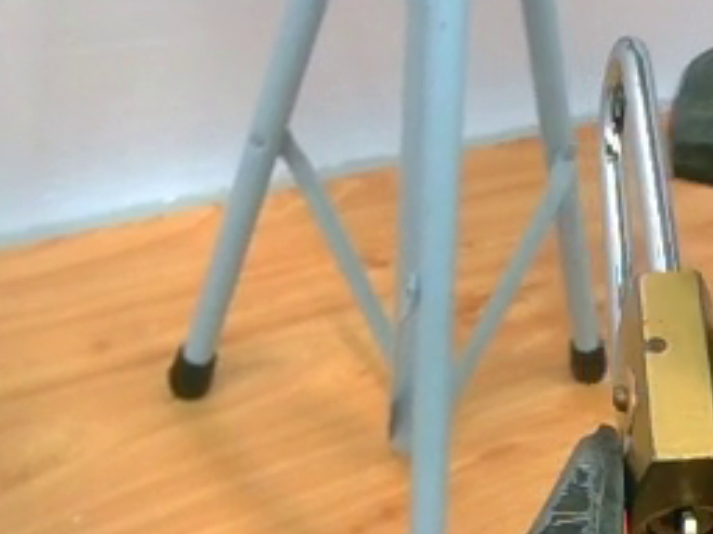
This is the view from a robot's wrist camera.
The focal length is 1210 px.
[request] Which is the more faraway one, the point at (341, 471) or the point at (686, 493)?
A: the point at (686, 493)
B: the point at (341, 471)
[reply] B
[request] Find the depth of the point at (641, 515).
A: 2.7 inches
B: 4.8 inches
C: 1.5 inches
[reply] B
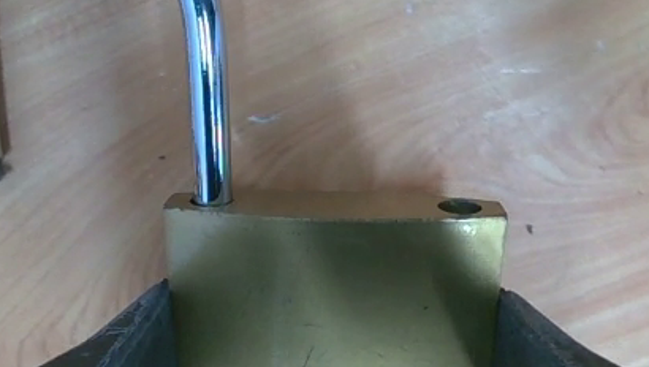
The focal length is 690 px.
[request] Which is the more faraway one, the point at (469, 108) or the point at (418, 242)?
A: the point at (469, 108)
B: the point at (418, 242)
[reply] A
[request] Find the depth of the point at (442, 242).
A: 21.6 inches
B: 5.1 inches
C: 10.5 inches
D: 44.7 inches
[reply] B
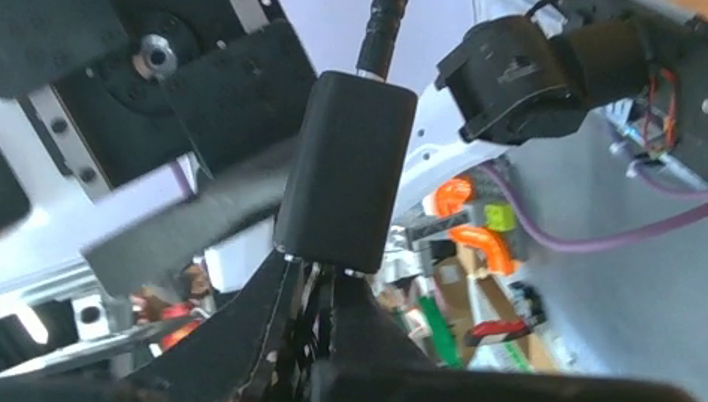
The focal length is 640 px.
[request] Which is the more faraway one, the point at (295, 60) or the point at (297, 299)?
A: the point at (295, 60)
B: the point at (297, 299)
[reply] A
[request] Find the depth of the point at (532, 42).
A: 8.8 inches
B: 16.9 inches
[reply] B
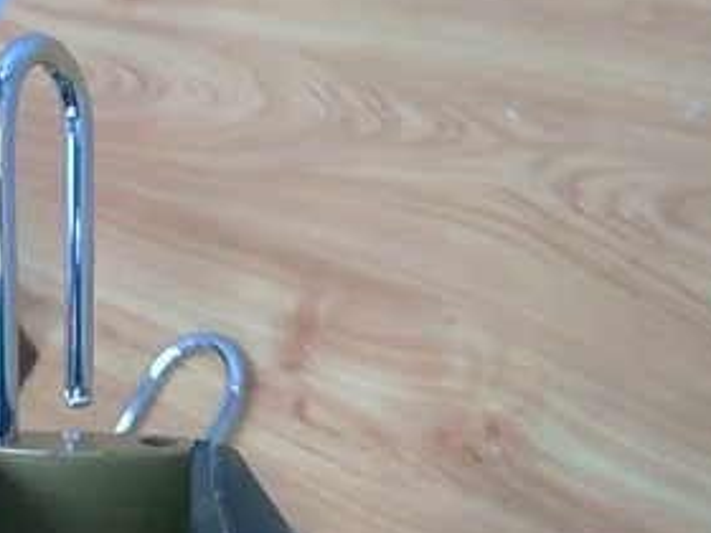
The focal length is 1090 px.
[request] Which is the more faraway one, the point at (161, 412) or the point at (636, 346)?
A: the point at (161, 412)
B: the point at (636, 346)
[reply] A
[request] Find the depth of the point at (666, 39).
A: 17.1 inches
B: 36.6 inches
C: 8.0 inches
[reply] A
